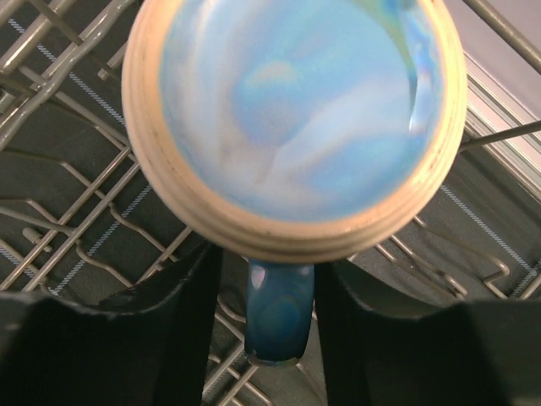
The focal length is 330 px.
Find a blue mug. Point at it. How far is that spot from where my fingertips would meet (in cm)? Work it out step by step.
Where the fingertips would meet: at (265, 242), depth ≈ 14.9 cm
Blue mug: at (296, 126), depth ≈ 8.6 cm
Forward = object depth - fingertip depth = 8.6 - 14.9 = -6.3 cm
Right of the fingertips ≈ 0.9 cm
Down from the fingertips ≈ -3.8 cm
Straight-line distance = sqrt(forward^2 + right^2 + down^2) = sqrt((-6.3)^2 + 0.9^2 + (-3.8)^2) = 7.4 cm
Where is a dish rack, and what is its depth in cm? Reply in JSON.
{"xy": [81, 209], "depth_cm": 18.6}
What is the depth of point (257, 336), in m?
0.12
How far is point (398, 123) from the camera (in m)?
0.09
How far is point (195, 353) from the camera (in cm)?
10.0
